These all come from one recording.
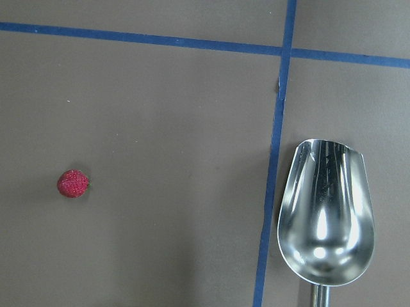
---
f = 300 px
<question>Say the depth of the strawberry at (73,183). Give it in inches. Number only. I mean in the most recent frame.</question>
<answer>12.5</answer>
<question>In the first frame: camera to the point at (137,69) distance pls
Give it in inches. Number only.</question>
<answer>13.2</answer>
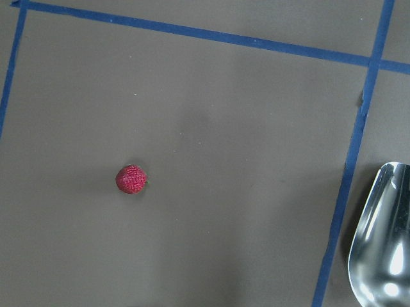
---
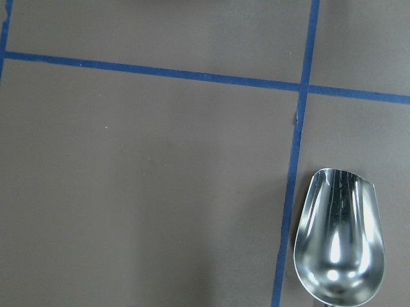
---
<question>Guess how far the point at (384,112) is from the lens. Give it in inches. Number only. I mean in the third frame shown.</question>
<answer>14.0</answer>
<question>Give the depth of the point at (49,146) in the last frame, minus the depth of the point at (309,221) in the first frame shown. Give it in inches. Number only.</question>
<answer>2.8</answer>
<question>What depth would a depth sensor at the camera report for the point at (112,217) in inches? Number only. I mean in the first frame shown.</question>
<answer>13.4</answer>
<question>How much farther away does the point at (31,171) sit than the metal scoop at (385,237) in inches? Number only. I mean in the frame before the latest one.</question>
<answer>2.7</answer>
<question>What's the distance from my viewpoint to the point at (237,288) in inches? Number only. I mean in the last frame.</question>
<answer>14.3</answer>
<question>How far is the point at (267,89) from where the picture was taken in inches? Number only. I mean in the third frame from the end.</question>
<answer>13.0</answer>
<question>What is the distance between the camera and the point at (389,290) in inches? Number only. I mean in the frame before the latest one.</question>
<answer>10.9</answer>
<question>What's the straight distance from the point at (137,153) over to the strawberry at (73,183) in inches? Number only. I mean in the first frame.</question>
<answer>2.9</answer>
